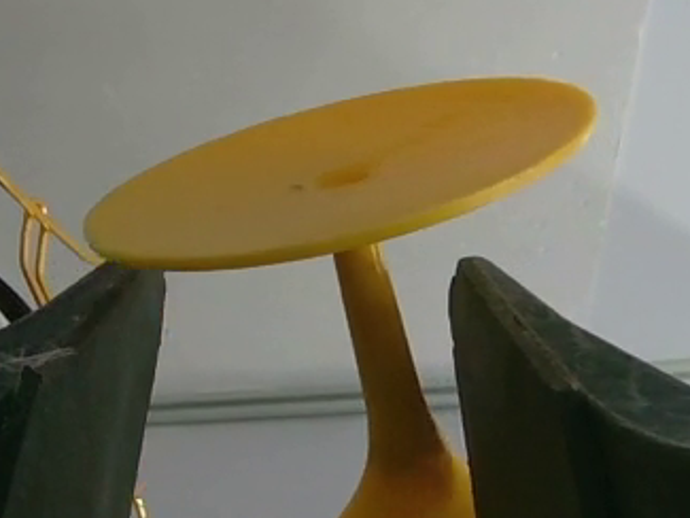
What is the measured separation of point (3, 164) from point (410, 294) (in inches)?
15.17

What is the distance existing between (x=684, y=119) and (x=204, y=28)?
1.167 ft

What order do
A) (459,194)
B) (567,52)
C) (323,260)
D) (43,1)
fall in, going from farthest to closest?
(323,260), (567,52), (43,1), (459,194)

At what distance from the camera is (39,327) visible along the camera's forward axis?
10.3cm

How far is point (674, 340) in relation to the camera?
0.902m

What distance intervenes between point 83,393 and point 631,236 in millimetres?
696

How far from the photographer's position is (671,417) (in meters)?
0.079

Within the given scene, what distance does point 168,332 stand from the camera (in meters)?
0.862

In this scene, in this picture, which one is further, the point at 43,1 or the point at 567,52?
the point at 567,52

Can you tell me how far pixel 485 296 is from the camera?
121 mm

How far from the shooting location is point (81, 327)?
103mm

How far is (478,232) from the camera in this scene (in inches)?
28.44

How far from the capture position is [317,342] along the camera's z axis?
0.884 m

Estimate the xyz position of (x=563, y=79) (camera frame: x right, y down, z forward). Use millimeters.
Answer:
(152, -125, 573)

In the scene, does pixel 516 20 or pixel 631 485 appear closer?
pixel 631 485

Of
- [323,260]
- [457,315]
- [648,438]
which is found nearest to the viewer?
[648,438]

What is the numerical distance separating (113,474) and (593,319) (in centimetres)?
79.3

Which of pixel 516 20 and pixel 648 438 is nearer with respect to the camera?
pixel 648 438

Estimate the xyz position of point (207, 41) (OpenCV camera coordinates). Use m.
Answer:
(-0.090, -0.142, 0.532)

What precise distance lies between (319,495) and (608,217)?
449 mm

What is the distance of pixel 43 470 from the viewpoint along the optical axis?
0.086 metres

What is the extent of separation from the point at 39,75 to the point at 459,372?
49.1 cm

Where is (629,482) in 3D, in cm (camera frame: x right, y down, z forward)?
(2.3, 1.8, 6.9)
